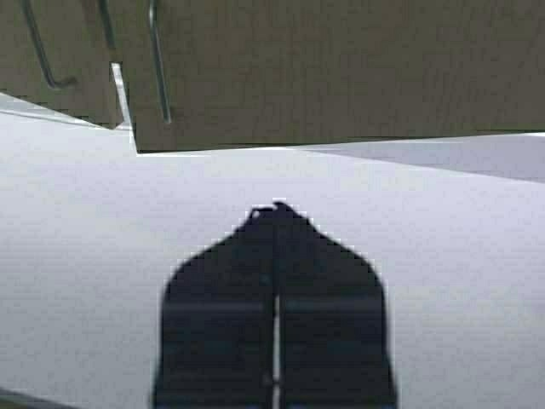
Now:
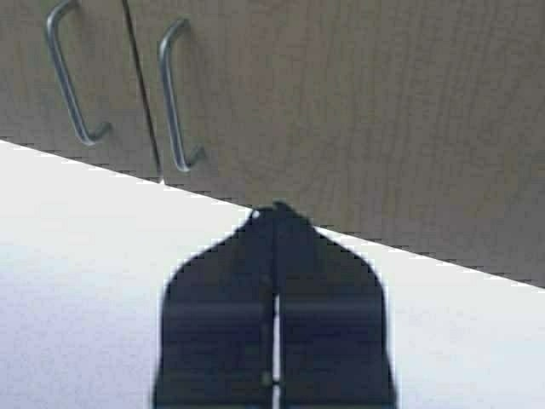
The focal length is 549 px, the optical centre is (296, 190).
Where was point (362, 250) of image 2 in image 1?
[324, 169]
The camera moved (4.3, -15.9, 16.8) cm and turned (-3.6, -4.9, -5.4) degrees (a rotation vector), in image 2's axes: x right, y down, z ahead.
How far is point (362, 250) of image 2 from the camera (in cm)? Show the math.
Same point in image 1: (324, 169)
Lens distortion: small
With the camera's turn undone = (324, 169) rotated by (3.6, 4.9, 5.4) degrees = (375, 139)
Disparity in y = 139 - 250 = -111 px
Pixels from centre = 139 - 190 = -51 px
Depth = (focal length · move down - pixels from centre · move ahead) / disparity = (549 · (-15.9) - (-51) · 16.8) / (-111) = (-8729.1 - (-856.8)) / (-111) = -7872.3 / (-111) = 70.9 cm
